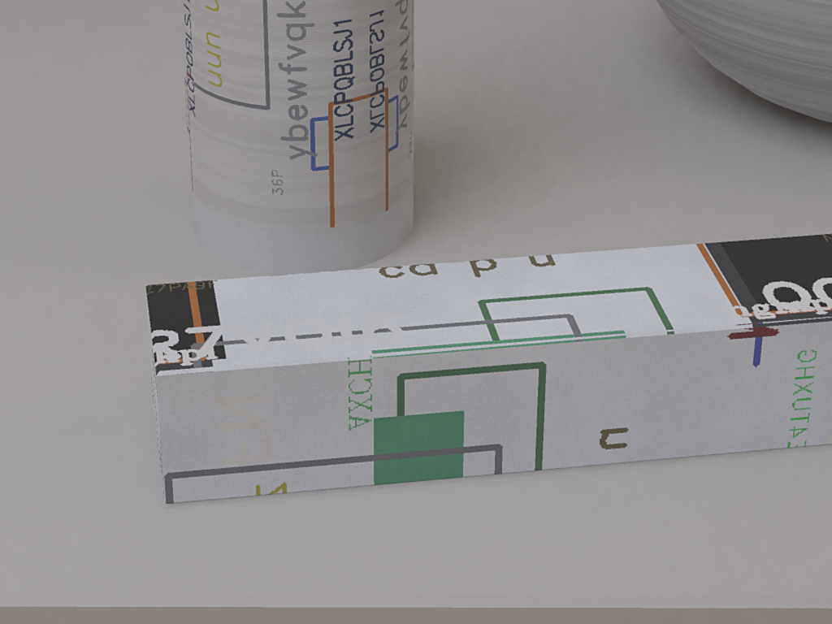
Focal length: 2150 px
Need depth of pixel (358, 169) from the camera. [metres] A rough figure will do. Answer in JSON.
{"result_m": 0.61}
Please report the distance between the lens and pixel (379, 559). [metres] A rough figure will do. Answer in JSON.
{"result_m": 0.50}
Okay, how far behind pixel (353, 357) does pixel (213, 145) sit? [metres] A rough figure will do. Answer in JSON.
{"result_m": 0.10}
So how far away from us is pixel (225, 288) in this picture? [metres] A rough figure will do. Answer in JSON.
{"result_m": 0.54}
